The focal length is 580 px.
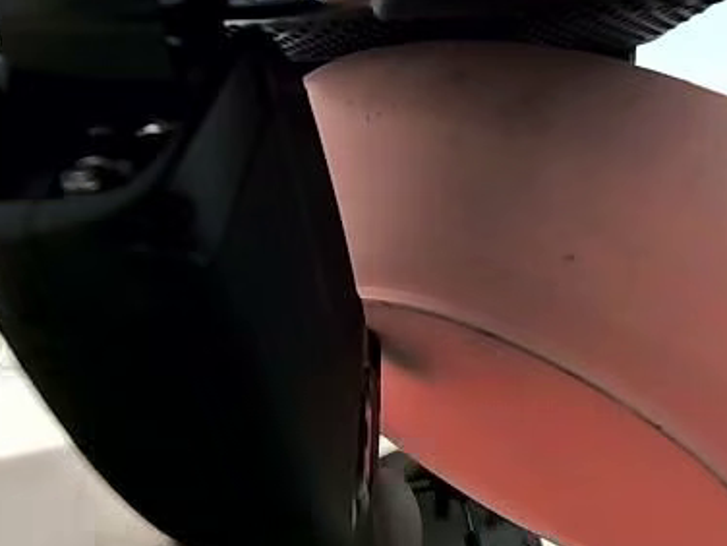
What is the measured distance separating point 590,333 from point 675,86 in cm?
3.6

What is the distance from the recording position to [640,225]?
73 millimetres

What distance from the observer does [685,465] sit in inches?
4.04

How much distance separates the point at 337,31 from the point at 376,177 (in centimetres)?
2.1

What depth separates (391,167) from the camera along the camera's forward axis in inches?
3.37

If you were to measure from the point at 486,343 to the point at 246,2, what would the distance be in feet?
0.223

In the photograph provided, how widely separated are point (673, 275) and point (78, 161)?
68 mm

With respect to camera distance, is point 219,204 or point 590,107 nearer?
point 219,204

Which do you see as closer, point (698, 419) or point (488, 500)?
point (698, 419)

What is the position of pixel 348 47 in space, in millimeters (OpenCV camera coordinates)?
(-2, -33, 83)

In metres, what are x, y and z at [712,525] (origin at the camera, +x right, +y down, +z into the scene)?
(0.069, 0.051, 0.112)

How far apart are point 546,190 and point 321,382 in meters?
0.039

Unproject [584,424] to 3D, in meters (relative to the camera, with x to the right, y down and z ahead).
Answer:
(0.045, 0.031, 0.115)

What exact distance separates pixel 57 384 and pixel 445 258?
0.047 m

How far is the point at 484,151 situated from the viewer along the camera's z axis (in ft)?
0.265

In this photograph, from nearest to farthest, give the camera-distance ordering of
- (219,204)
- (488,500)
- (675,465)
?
1. (219,204)
2. (675,465)
3. (488,500)

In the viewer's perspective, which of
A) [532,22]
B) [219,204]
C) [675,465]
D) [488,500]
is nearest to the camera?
[219,204]

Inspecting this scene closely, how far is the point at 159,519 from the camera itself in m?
0.069

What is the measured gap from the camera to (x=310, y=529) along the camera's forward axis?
0.245 feet

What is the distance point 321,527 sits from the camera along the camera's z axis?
0.249 ft

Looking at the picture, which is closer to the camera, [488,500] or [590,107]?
[590,107]

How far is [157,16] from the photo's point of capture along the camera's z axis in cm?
5.2

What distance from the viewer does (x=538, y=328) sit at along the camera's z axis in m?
0.077
